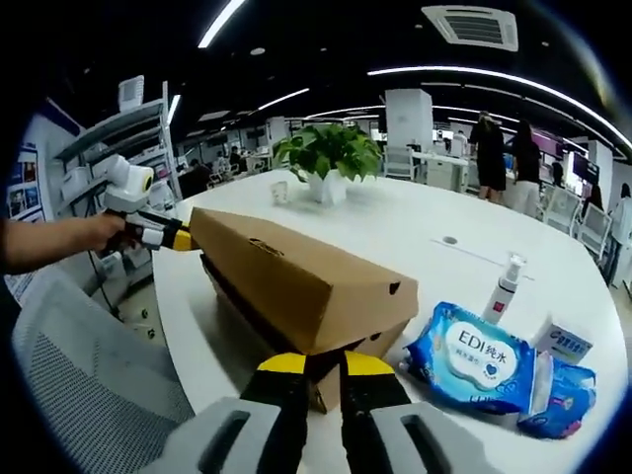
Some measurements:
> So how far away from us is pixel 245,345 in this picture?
Around 257 mm.
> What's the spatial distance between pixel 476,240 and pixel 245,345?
Roughly 582 mm in a straight line.
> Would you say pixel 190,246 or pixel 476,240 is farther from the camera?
pixel 476,240
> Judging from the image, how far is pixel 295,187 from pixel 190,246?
About 873 mm apart.
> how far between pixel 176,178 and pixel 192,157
Approximately 4950 mm.
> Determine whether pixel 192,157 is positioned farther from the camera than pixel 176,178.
Yep.
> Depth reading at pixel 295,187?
The depth is 1052 mm.
